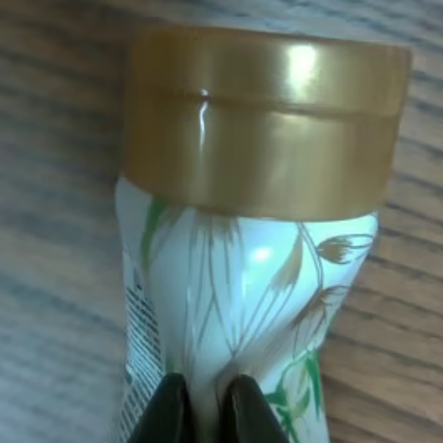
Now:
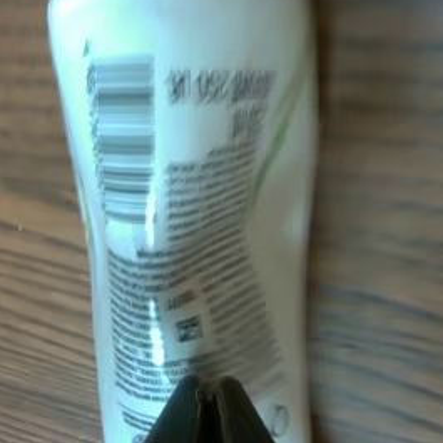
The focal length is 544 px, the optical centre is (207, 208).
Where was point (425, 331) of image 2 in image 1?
out of view
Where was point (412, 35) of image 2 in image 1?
out of view
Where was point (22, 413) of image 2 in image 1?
out of view
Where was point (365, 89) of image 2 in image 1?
out of view
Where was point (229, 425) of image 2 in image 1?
on the gripper
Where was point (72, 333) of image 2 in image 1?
out of view
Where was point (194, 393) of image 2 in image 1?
on the gripper
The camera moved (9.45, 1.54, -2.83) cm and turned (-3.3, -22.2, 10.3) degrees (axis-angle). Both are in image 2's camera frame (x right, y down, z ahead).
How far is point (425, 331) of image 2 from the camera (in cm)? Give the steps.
Match in image 1: out of view, so can't triangulate
Depth by eye: about 14.0 cm
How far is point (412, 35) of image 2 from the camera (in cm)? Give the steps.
Match in image 1: out of view, so can't triangulate
Depth by eye: about 11.9 cm
